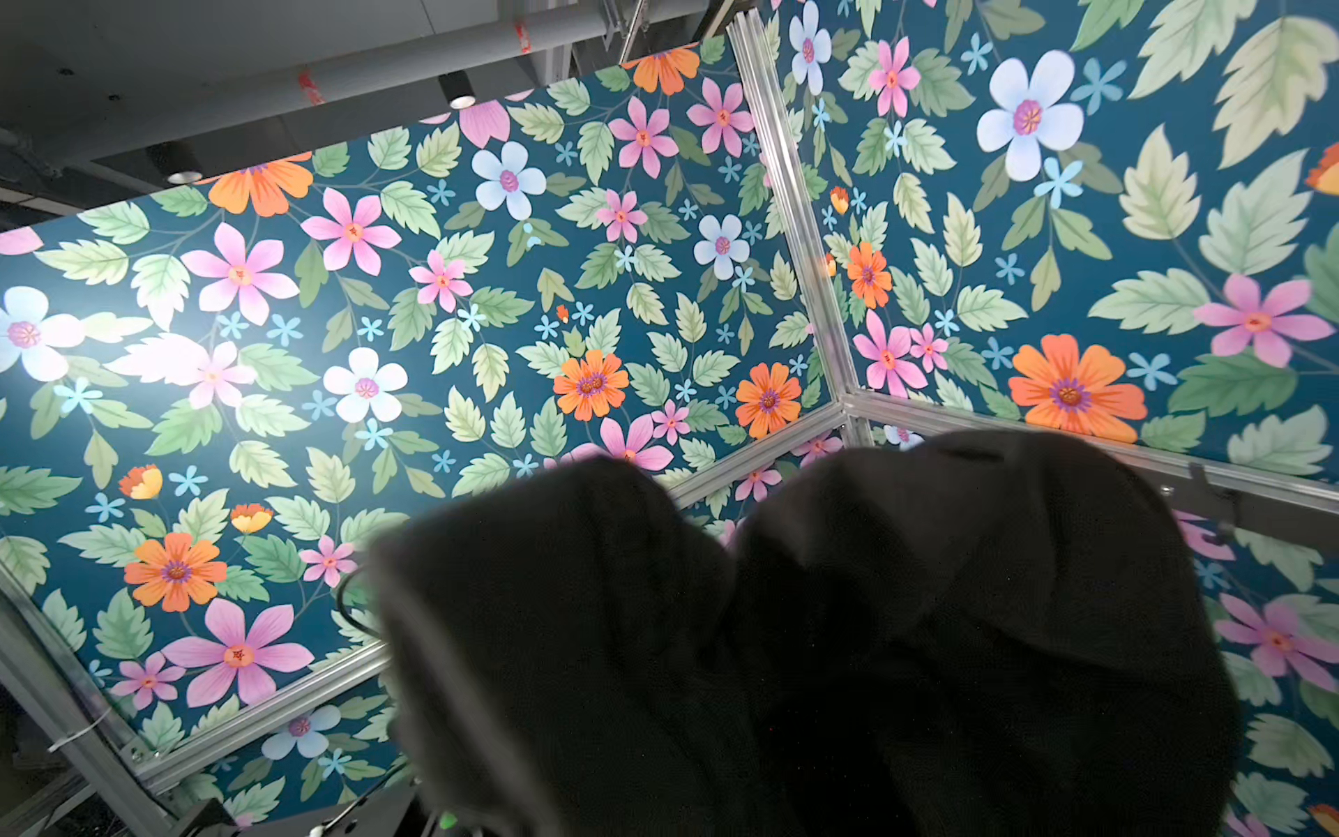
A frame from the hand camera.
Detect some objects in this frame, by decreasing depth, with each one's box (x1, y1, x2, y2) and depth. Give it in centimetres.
floral wallpaper panel: [685, 430, 845, 545], 77.5 cm
floral wallpaper panel: [166, 678, 405, 827], 62.6 cm
floral wallpaper panel: [0, 38, 827, 753], 53.4 cm
floral wallpaper panel: [767, 0, 1339, 481], 36.0 cm

